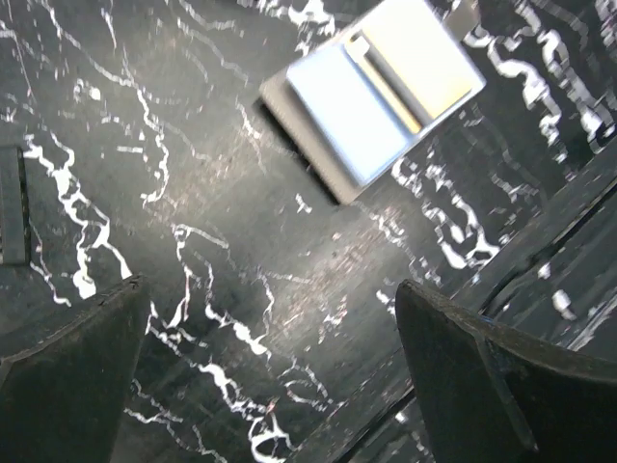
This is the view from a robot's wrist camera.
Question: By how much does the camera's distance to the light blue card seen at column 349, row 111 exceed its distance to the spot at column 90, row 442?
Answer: The gap is 204 mm.

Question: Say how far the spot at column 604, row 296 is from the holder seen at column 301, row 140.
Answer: Somewhere around 293 mm.

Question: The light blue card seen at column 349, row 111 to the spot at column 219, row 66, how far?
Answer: My estimate is 100 mm.

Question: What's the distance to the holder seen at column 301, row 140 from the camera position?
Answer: Somewhere near 302 mm.

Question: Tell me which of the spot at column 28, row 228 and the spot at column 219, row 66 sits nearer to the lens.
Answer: The spot at column 28, row 228 is nearer the lens.

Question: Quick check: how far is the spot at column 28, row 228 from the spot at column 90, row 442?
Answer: 215 mm or so.

